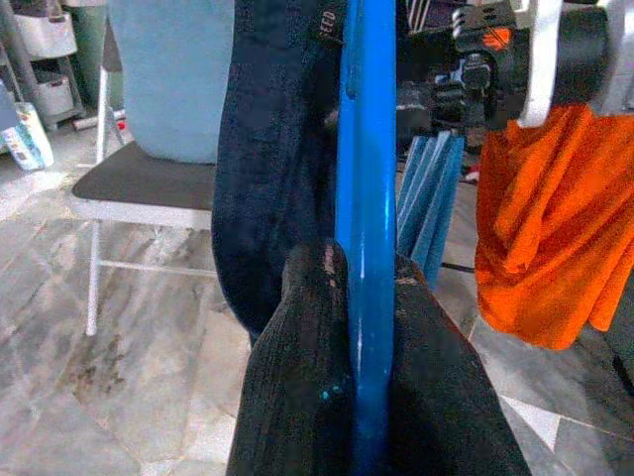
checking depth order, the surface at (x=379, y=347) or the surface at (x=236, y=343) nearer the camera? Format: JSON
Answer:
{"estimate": "surface at (x=379, y=347)"}
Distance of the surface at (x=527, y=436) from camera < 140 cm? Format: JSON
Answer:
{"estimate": true}
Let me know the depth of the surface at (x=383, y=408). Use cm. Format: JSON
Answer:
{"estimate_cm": 6.1}
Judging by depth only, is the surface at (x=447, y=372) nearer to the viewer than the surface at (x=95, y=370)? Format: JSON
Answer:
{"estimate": true}
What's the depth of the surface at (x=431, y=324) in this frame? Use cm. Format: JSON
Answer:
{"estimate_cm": 6.9}
